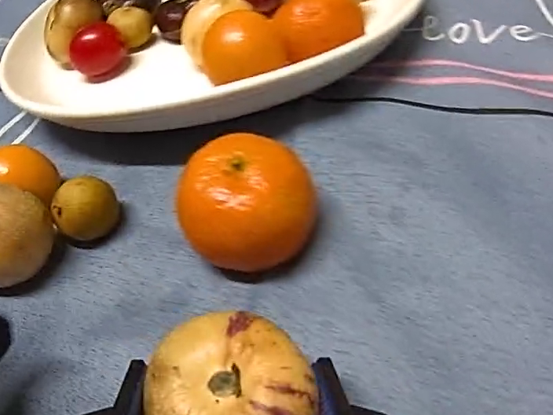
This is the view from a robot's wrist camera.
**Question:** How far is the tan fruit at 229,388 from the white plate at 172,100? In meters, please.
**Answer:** 0.116 m

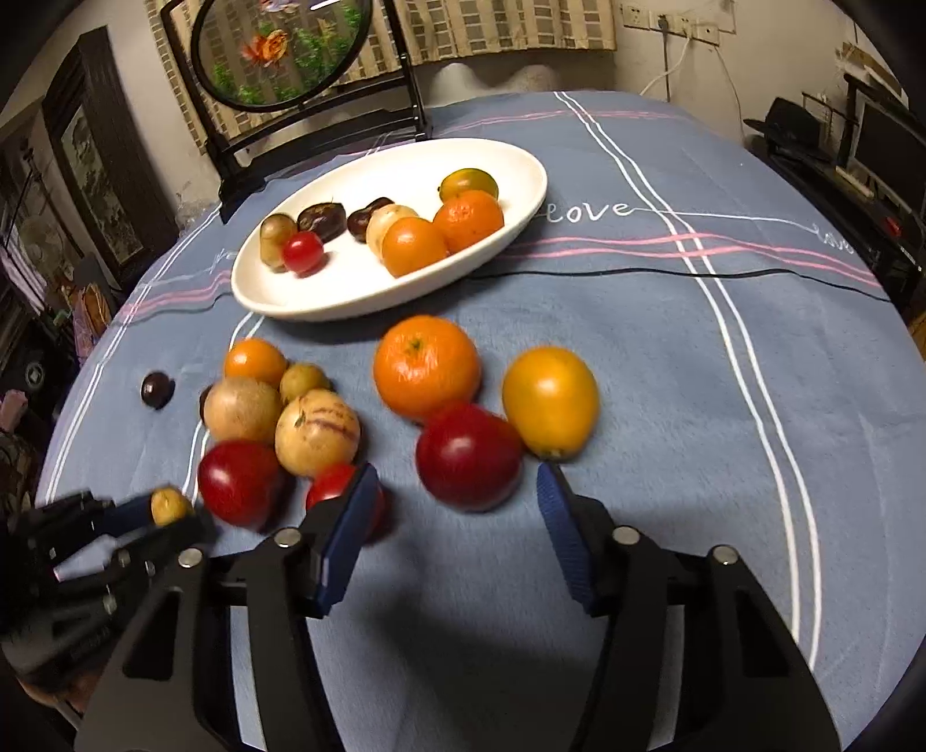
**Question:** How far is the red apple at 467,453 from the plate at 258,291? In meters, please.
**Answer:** 0.214 m

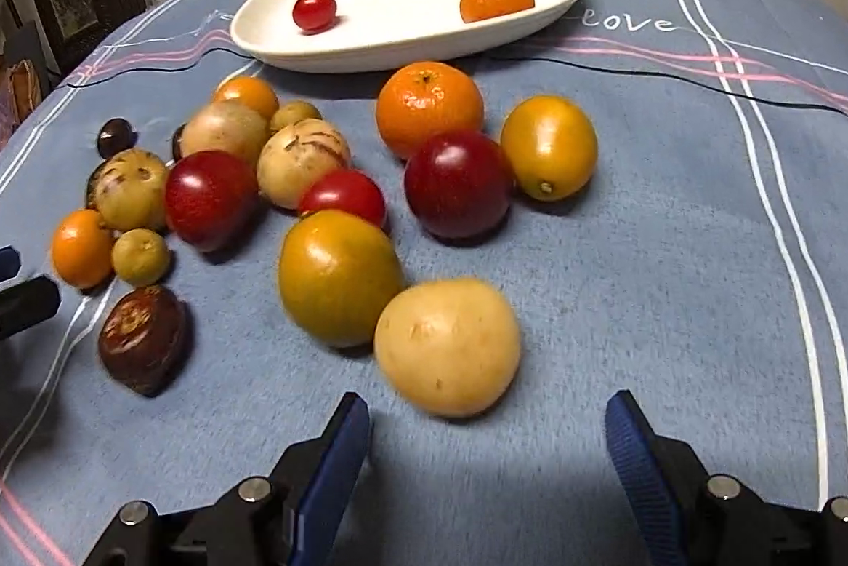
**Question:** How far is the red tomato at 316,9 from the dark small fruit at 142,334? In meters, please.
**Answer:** 0.240 m

